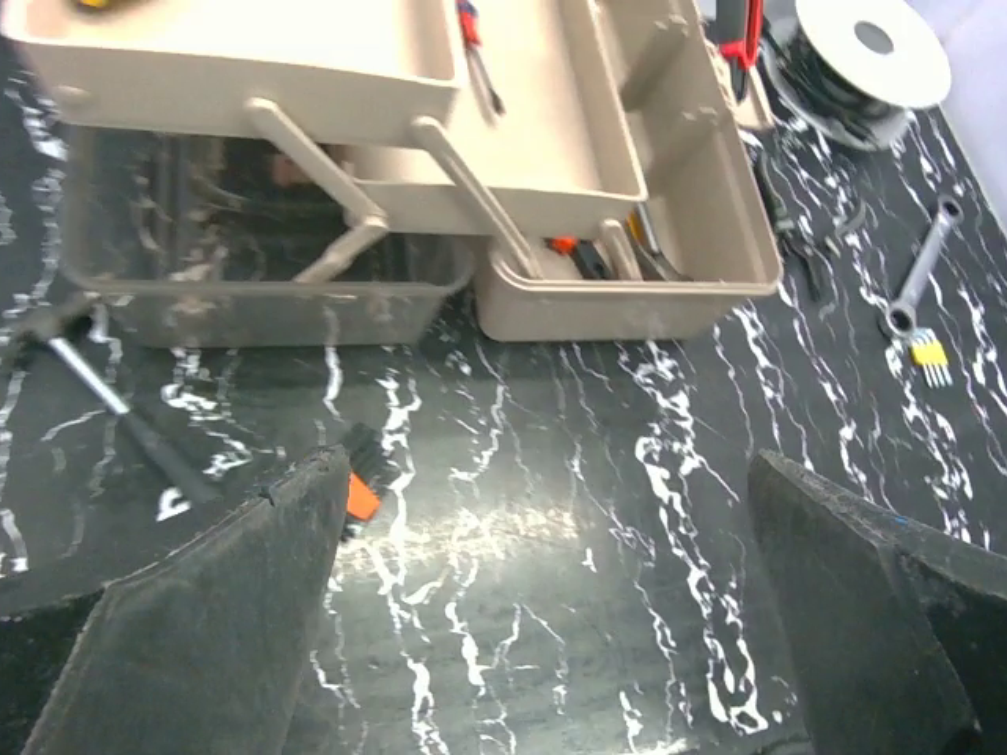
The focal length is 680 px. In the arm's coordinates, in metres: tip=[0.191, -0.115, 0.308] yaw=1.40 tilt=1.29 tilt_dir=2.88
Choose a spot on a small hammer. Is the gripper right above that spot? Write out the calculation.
Small hammer: at (46, 326)
Going straight down, the gripper lands at: (401, 596)
Gap right in the image ≈ -0.228 m
Gap up in the image ≈ 0.150 m
Image right, in the arm's axes = (cos(yaw), sin(yaw)) = (cos(1.40), sin(1.40)) = (0.170, 0.985)
Image up, in the arm's axes = (-sin(yaw), cos(yaw)) = (-0.985, 0.170)
Move = gap right × image right + gap up × image up = -0.228 × (0.170, 0.985) + 0.150 × (-0.985, 0.170) = (-0.187, -0.199) m
Goal = tip + move = (0.191, -0.115) + (-0.187, -0.199) = (0.004, -0.314) m
Length of the move = √((-0.187)² + (-0.199)²) = 0.273 m
Lined up (within 0.02 m)? 0.273 ≥ 0.02, so no
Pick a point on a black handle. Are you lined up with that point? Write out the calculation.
Black handle: at (162, 455)
Going straight down, the gripper lands at: (401, 596)
Gap right in the image ≈ -0.149 m
Gap up in the image ≈ 0.076 m
Image right, in the arm's axes = (cos(yaw), sin(yaw)) = (cos(1.40), sin(1.40)) = (0.170, 0.985)
Image up, in the arm's axes = (-sin(yaw), cos(yaw)) = (-0.985, 0.170)
Move = gap right × image right + gap up × image up = -0.149 × (0.170, 0.985) + 0.076 × (-0.985, 0.170) = (-0.100, -0.134) m
Goal = tip + move = (0.191, -0.115) + (-0.100, -0.134) = (0.091, -0.249) m
Length of the move = √((-0.100)² + (-0.134)²) = 0.167 m
Lined up (within 0.02 m)? 0.167 ≥ 0.02, so no
